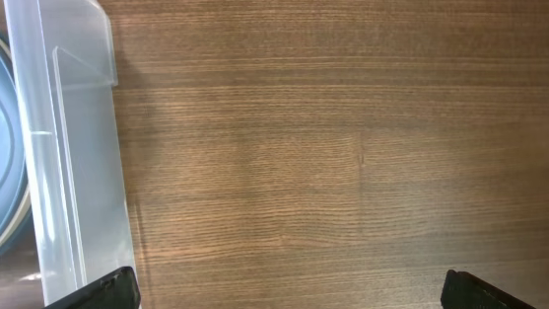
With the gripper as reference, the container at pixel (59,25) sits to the left.
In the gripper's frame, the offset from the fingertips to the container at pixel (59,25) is 12.5 cm to the left, 7.0 cm up and 10.8 cm forward.
